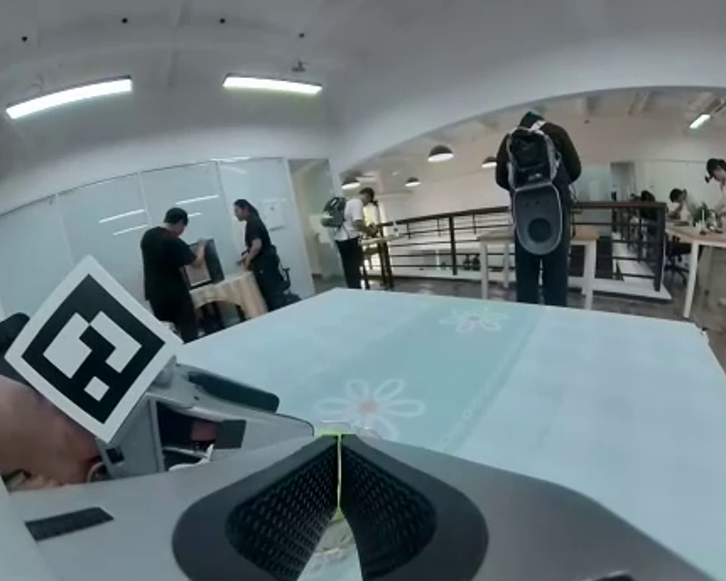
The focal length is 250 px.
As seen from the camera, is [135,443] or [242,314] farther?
[242,314]

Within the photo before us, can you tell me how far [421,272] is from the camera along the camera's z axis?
154.46 inches

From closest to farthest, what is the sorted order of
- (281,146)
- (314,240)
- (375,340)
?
(375,340) → (281,146) → (314,240)

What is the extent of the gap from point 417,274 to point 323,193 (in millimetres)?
2003

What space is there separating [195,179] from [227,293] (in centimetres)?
155.1

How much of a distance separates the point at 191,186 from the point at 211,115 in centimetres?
98.5

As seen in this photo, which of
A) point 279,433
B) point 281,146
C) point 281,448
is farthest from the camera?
point 281,146

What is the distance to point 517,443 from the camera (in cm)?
23.2

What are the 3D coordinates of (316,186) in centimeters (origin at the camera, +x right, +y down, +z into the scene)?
(-73.2, -168.2, 394.3)

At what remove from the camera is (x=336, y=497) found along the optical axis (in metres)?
0.090

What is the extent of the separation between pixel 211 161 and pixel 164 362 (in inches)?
141.35

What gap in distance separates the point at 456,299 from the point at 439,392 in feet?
1.327

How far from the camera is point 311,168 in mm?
3851

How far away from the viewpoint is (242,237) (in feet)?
10.181

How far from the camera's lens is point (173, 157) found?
2.428m

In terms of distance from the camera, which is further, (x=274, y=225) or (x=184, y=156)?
(x=274, y=225)

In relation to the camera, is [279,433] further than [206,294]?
No

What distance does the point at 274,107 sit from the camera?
310.0 cm

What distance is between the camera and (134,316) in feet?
0.319

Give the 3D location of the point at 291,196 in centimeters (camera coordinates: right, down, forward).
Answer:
(-101.5, -135.7, 348.9)

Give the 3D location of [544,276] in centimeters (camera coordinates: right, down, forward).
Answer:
(125.2, -11.3, 158.2)

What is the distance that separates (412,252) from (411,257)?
0.345ft

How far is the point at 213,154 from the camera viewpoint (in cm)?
273.3
